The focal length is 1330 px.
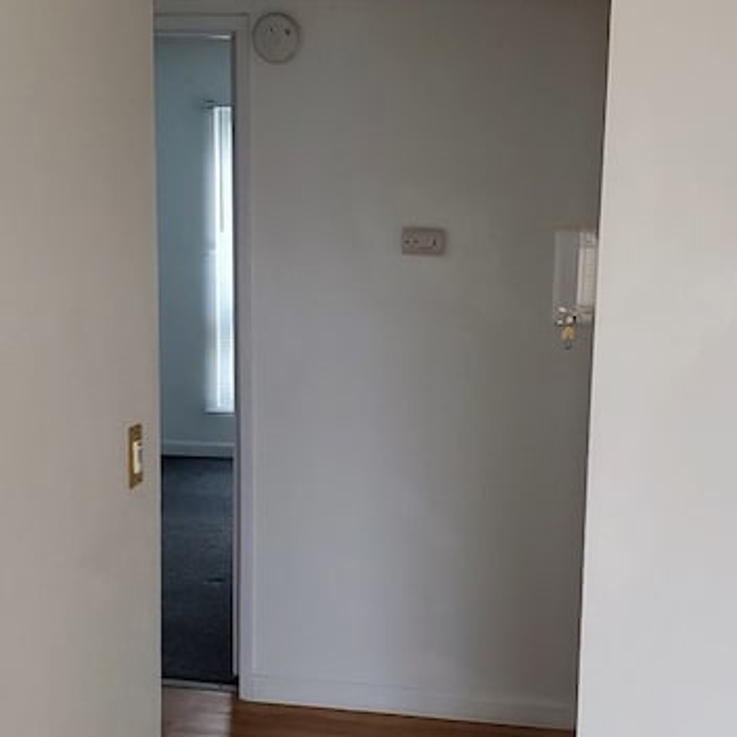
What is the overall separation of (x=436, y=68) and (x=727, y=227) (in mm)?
1973

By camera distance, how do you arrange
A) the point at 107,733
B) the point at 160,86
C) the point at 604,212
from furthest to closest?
the point at 160,86
the point at 107,733
the point at 604,212

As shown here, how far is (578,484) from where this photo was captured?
4.02m

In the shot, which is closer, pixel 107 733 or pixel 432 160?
pixel 107 733

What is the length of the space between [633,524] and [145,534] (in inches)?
43.1

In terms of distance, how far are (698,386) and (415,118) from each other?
2.01 m

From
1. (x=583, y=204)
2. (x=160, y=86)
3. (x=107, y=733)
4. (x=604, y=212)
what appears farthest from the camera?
(x=160, y=86)

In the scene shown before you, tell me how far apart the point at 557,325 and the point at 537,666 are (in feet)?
3.49

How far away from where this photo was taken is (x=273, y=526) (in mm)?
4227

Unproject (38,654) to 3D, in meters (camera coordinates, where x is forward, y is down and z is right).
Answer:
(2.29, 0.50, -0.57)

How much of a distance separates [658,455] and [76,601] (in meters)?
1.10

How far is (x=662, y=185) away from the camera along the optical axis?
220cm

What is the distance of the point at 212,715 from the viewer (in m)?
4.20

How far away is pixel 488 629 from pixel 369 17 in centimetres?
189

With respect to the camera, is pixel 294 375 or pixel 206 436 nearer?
pixel 294 375

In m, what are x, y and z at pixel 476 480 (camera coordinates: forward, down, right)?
(4.10, 0.35, 0.33)

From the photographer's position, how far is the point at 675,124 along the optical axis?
218cm

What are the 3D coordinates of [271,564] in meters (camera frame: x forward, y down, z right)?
(4.24, 0.63, -0.31)

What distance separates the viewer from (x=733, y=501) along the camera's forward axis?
87.8 inches

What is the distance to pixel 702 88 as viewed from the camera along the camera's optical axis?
2.17 m

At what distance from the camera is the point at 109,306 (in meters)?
2.61

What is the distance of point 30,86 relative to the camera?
87.4 inches
